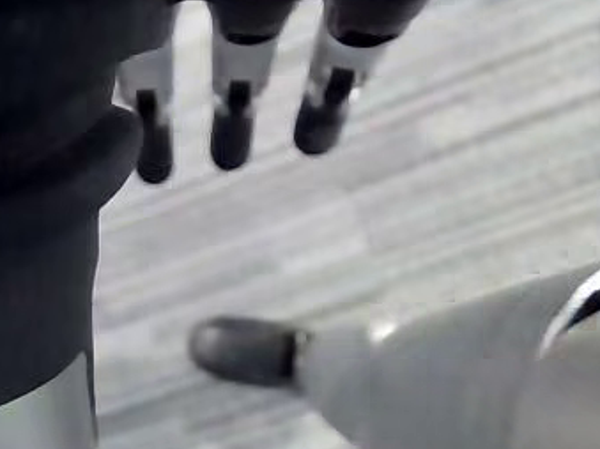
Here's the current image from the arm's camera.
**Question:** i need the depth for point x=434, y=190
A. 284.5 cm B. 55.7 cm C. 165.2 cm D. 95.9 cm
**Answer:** B

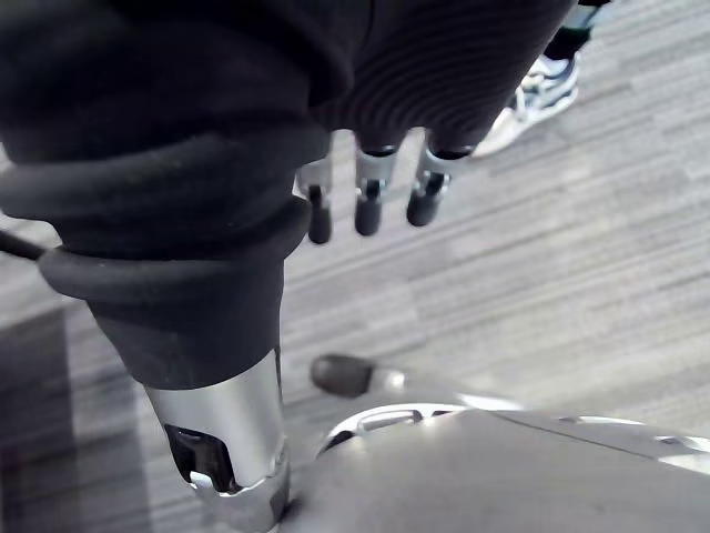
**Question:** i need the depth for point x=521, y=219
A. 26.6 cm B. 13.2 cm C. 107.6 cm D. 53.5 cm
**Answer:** D

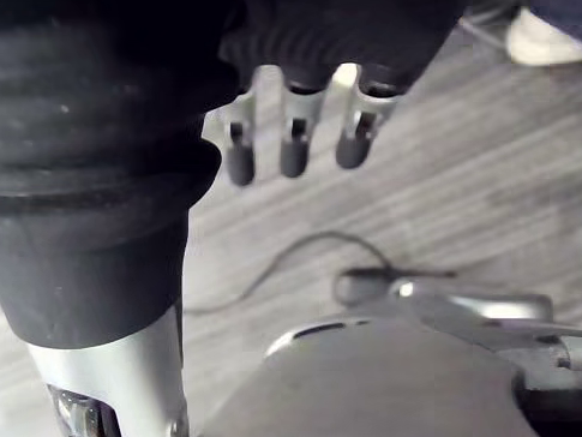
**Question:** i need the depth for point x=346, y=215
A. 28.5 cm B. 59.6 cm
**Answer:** B

